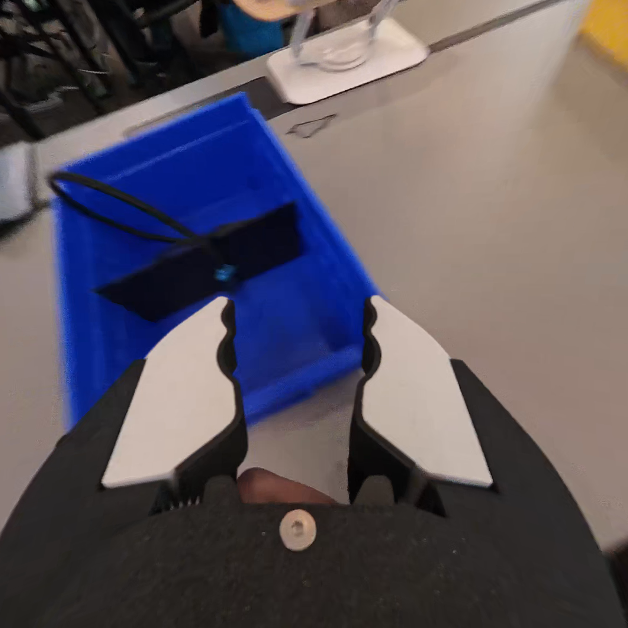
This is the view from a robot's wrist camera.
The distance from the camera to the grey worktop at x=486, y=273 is 0.303 meters.
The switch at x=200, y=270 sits 0.286 meters from the camera.
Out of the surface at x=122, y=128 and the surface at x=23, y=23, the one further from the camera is the surface at x=23, y=23.
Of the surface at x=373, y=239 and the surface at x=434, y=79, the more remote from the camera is the surface at x=434, y=79.
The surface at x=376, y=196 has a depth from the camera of 0.366 meters.
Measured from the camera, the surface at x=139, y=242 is 0.377 meters away.
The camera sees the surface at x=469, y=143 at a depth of 0.383 meters.
